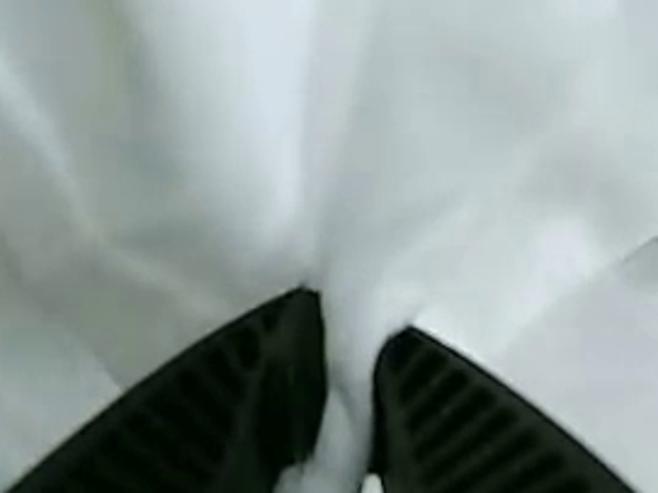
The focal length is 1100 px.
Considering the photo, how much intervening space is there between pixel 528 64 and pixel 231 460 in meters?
0.07

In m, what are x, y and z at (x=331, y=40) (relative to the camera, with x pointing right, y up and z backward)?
(0.000, 0.029, -0.154)

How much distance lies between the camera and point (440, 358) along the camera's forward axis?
141mm

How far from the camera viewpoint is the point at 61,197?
163 mm

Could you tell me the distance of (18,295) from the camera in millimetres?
161

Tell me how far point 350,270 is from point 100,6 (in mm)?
51

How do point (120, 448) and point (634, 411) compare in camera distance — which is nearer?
point (120, 448)

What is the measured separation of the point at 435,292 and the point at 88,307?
0.174 ft

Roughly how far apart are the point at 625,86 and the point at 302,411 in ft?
0.21

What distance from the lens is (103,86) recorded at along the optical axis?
156 mm

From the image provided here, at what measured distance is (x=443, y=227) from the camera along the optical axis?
0.534ft

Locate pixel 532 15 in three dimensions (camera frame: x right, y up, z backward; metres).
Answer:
(0.029, 0.032, -0.152)

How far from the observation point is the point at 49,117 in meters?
0.16

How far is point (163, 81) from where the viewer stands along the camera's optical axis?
152 mm

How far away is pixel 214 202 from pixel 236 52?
0.074 feet

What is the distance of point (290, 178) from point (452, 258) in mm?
28

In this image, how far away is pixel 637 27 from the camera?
6.11 inches

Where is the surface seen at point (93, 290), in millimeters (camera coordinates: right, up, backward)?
(-36, -7, -170)

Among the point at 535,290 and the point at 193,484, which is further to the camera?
the point at 535,290

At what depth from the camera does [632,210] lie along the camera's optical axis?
0.17 m
